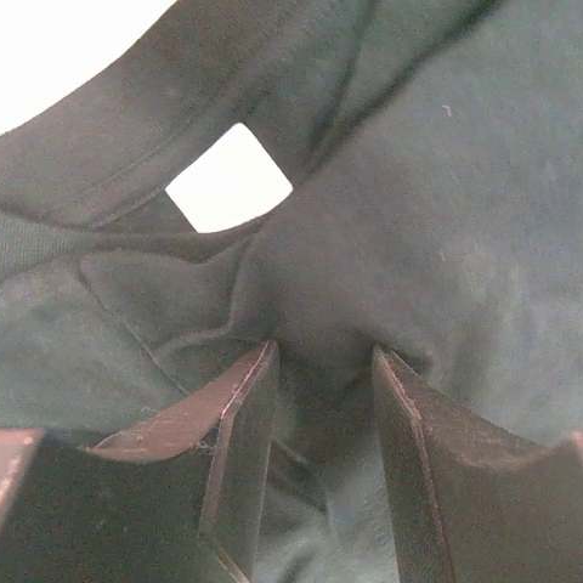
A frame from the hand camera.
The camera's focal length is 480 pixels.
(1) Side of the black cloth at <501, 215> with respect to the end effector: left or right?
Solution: My answer: right.
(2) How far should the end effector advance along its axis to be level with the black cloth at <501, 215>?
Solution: 28 millimetres.
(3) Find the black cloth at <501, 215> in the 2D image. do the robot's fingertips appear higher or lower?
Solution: The robot's fingertips are lower in the 2D image.
